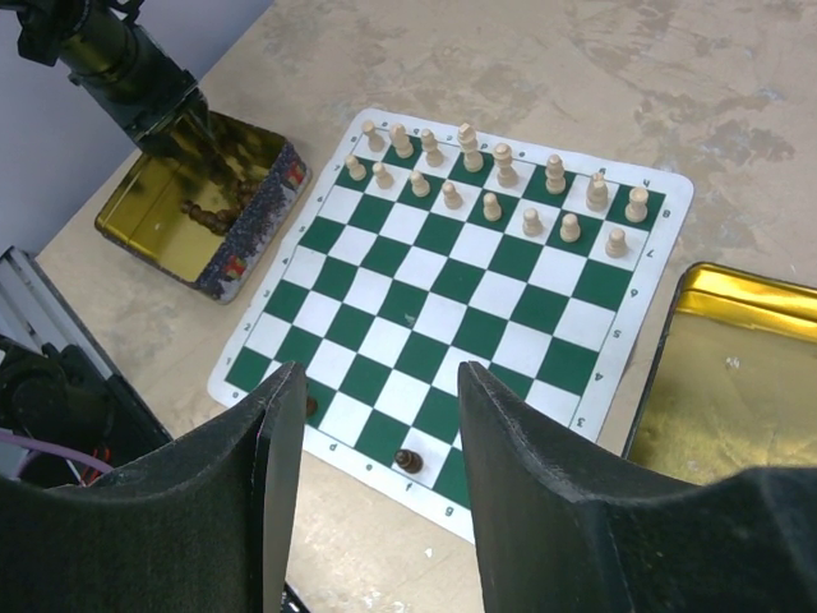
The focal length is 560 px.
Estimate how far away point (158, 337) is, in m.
0.56
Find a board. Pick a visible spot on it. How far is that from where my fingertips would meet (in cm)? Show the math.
Where the fingertips would meet: pixel (380, 372), depth ≈ 15.0 cm
Board: pixel (411, 287), depth ≈ 49.2 cm
Forward = object depth − fingertip depth = 49.2 − 15.0 = 34.2 cm
Right of the fingertips ≈ 2.3 cm
Down from the fingertips ≈ -4.0 cm
Distance = √(forward² + right² + down²) = √(34.2² + 2.3² + (-4.0)²) = 34.5 cm
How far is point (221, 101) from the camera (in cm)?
66.5
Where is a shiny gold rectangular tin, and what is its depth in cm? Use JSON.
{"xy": [780, 388], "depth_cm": 37.6}
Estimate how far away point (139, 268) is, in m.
0.61
